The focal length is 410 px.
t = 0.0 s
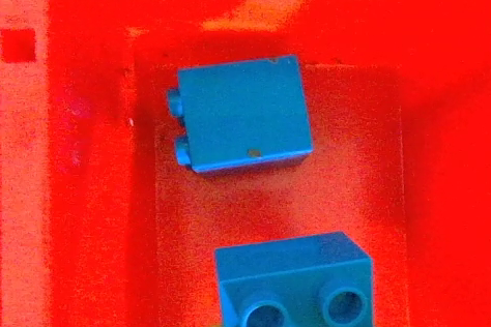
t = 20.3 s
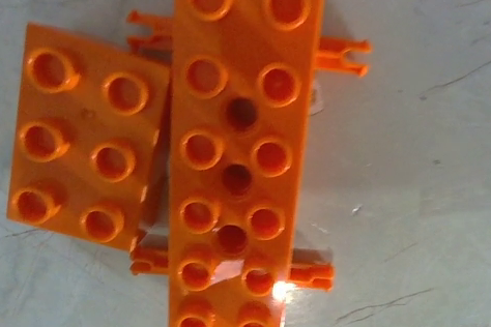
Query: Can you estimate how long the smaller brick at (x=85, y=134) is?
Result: Approximately 1.9 inches
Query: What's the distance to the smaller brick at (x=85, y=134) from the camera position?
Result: Approximately 3.7 inches
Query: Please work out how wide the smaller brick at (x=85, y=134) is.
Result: Approximately 1.3 inches
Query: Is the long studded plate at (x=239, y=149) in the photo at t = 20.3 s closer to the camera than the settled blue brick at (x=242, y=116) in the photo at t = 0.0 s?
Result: Yes
